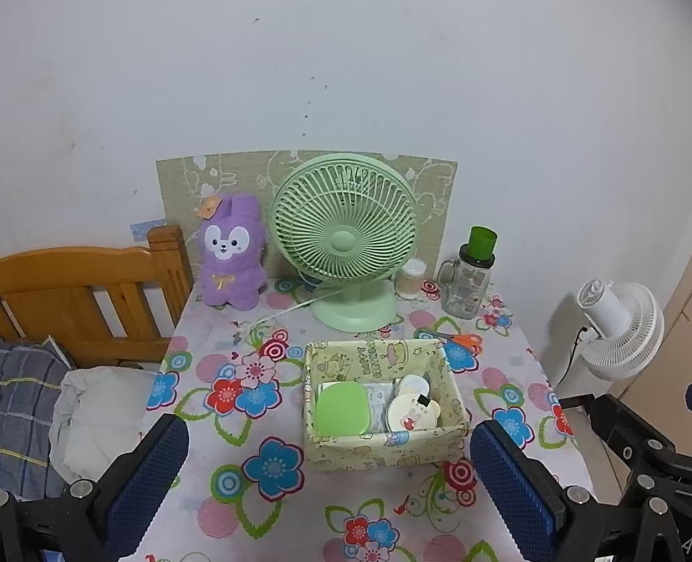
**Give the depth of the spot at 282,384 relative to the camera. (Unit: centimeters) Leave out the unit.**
51.7

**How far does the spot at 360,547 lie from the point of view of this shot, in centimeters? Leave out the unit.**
31.5

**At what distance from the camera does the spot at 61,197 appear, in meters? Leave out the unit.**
0.561

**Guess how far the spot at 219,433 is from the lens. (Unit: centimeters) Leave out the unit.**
43.2

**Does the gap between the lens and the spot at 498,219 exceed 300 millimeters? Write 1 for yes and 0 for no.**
1

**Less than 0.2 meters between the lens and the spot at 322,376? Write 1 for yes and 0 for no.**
0

